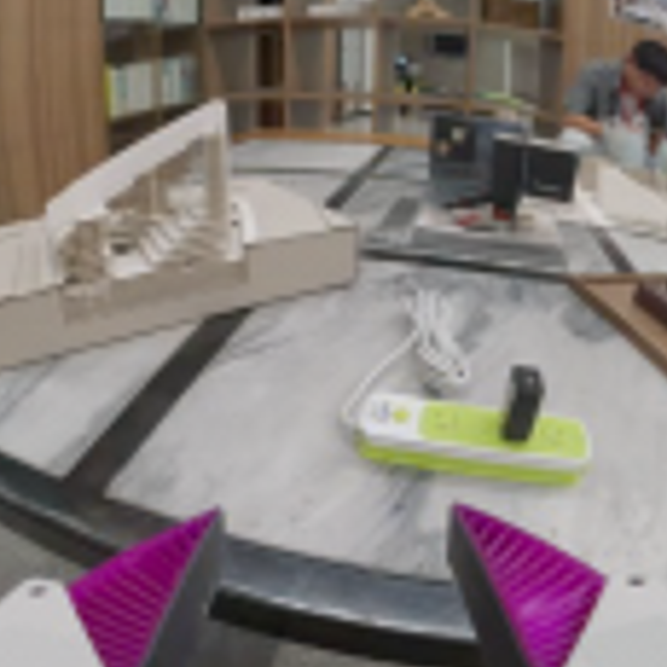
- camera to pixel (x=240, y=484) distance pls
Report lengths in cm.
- Roughly 38.8 centimeters from the viewpoint.
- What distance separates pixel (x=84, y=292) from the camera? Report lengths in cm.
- About 52.7 centimeters from the camera.
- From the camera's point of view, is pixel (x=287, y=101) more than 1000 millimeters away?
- yep
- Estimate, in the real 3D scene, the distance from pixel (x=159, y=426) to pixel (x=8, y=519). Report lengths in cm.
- Around 17.1 centimeters.
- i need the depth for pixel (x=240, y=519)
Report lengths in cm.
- I'd say 35.6 centimeters.
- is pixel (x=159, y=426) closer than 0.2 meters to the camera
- nope
